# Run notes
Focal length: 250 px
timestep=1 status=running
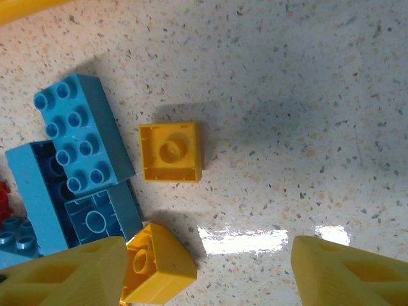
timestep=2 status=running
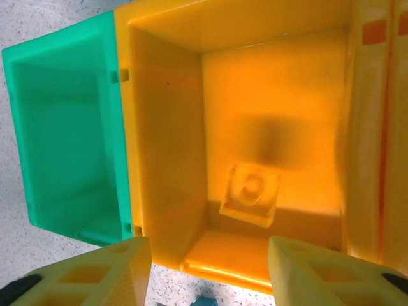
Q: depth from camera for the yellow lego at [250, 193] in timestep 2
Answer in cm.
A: Somewhere near 18.7 centimeters.
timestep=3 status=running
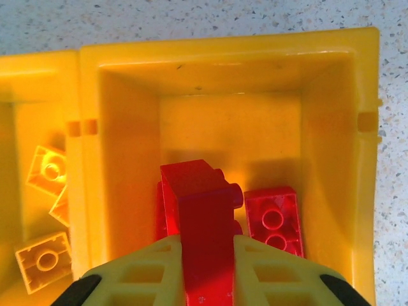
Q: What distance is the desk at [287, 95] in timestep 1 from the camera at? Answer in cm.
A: I'd estimate 12.6 centimeters.
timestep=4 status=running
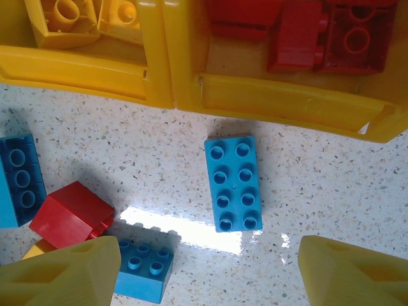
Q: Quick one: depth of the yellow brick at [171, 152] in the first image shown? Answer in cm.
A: I'd say 13.7 centimeters.
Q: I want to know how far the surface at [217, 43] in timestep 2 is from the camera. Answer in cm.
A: Roughly 16.4 centimeters.
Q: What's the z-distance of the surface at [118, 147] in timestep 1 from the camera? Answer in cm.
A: It's roughly 14.6 centimeters from the lens.
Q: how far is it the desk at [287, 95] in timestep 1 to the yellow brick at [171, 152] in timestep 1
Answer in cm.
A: It's about 6.7 centimeters.
